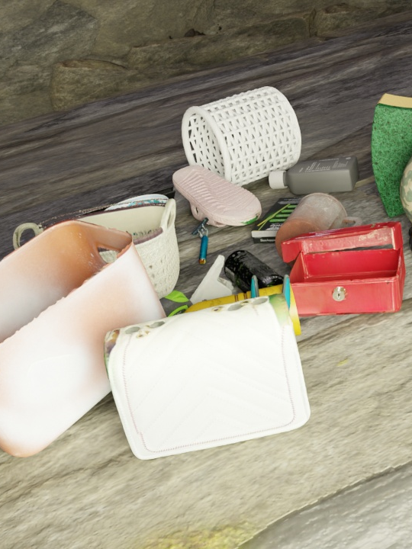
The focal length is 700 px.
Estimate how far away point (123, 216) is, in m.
1.031
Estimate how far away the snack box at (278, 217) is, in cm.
124.9
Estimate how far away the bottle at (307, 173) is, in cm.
140.0
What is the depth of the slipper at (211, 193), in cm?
135.3
